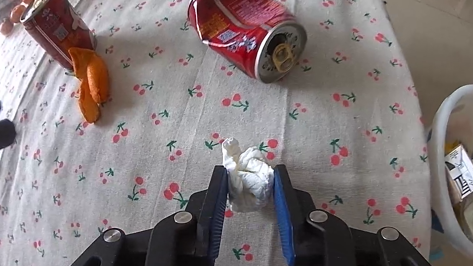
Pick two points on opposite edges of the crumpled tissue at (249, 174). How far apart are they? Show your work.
Physical span ≈ 3.3 cm
Endpoints: (245, 150), (255, 211)
Span in the image = √((255 - 245)² + (211 - 150)²) = 62 px
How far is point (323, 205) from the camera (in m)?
0.130
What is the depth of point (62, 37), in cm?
16.1
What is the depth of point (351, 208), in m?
0.129
